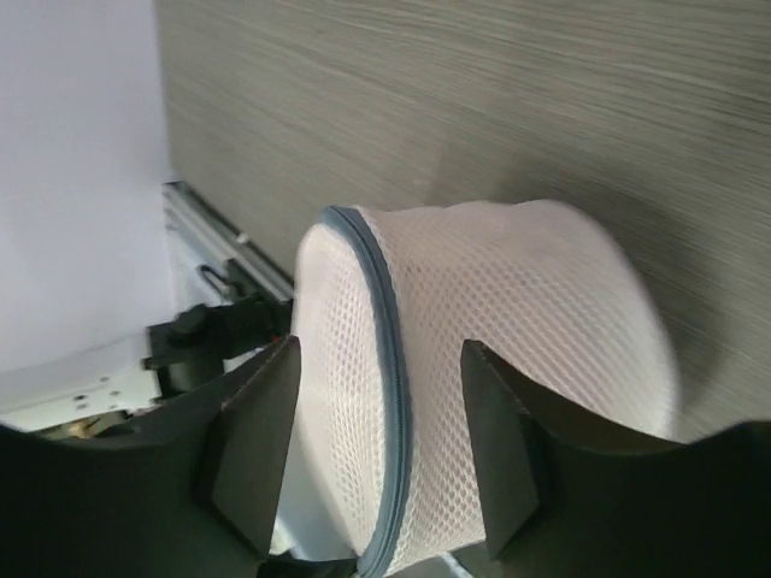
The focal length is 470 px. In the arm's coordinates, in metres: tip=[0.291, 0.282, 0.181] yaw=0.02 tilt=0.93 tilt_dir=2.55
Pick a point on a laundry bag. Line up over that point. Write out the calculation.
Laundry bag: at (528, 279)
Going straight down, the gripper lands at: (491, 295)
Error right in the image ~ 0.004 m
Error up in the image ~ 0.003 m
Image right, in the arm's axes = (cos(yaw), sin(yaw)) = (cos(0.02), sin(0.02)) = (1.000, 0.020)
Image up, in the arm's axes = (-sin(yaw), cos(yaw)) = (-0.020, 1.000)
Move = error right * image right + error up * image up = 0.004 * (1.000, 0.020) + 0.003 * (-0.020, 1.000) = (0.004, 0.003) m
New position = tip + move = (0.291, 0.282) + (0.004, 0.003) = (0.295, 0.285) m
Distance to move = sqrt(0.004**2 + 0.003**2) = 0.005 m
Lined up before moving (within 0.02 m)? 0.005 < 0.02, so yes
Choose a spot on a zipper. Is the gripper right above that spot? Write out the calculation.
Zipper: at (346, 222)
Going straight down, the gripper lands at: (491, 295)
Error right in the image ~ -0.056 m
Error up in the image ~ 0.024 m
Image right, in the arm's axes = (cos(yaw), sin(yaw)) = (cos(0.02), sin(0.02)) = (1.000, 0.020)
Image up, in the arm's axes = (-sin(yaw), cos(yaw)) = (-0.020, 1.000)
Move = error right * image right + error up * image up = -0.056 * (1.000, 0.020) + 0.024 * (-0.020, 1.000) = (-0.056, 0.023) m
New position = tip + move = (0.291, 0.282) + (-0.056, 0.023) = (0.235, 0.305) m
Distance to move = sqrt((-0.056)**2 + 0.023**2) = 0.061 m
Lined up (within 0.02 m)? 0.061 >= 0.02, so no
